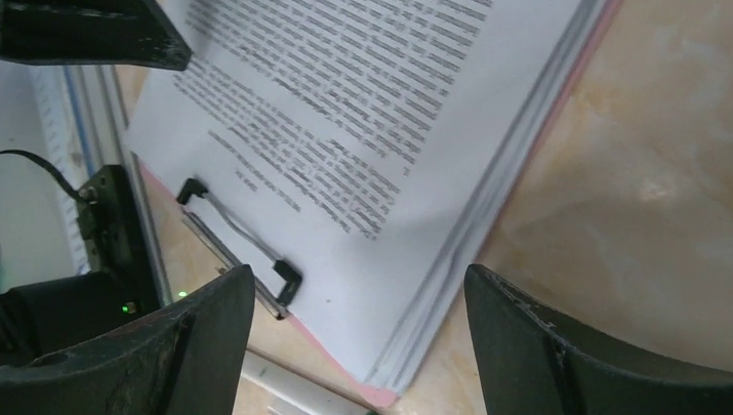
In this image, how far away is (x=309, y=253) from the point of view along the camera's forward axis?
0.653ft

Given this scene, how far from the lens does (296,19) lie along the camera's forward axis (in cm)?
19.3

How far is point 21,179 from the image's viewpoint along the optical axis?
429mm

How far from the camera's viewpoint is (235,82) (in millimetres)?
220

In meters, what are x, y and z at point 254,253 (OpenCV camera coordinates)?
(-0.056, 0.023, 0.221)

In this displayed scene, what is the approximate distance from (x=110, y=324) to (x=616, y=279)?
282mm

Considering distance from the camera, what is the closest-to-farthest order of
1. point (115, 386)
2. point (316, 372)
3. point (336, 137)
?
point (115, 386), point (336, 137), point (316, 372)

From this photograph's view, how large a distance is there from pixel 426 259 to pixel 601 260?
58mm

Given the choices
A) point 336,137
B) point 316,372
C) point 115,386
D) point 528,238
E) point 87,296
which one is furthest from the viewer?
point 87,296

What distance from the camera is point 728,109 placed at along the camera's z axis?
4.29 inches

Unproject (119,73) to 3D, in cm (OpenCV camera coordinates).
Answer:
(-16.8, -9.1, 30.1)

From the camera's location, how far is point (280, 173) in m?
0.206

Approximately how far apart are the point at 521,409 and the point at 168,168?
233 millimetres

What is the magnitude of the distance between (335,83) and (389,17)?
1.34 inches

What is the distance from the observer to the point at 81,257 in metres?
0.361

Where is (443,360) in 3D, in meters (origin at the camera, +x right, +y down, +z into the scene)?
(0.029, 0.057, 0.165)

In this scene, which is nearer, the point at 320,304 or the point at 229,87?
the point at 320,304

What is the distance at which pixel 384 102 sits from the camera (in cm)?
16.8

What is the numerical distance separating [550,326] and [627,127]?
67 mm

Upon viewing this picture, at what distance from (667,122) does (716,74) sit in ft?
0.049

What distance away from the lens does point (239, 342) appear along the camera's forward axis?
12.8 cm

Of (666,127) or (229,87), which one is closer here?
(666,127)

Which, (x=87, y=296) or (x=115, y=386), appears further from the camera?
(x=87, y=296)
